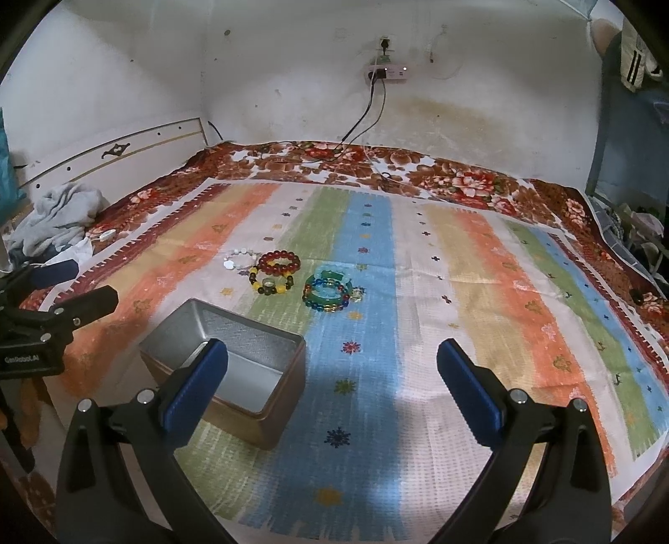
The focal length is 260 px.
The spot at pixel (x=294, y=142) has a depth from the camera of 44.2 inches.
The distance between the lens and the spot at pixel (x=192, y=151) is 42.0 inches.
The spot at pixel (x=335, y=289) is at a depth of 15.4 inches.
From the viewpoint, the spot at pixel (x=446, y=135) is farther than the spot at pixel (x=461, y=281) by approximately 21.1 inches.
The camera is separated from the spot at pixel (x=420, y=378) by 10.3 inches.
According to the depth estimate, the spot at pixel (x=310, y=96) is 39.5 inches from the camera.
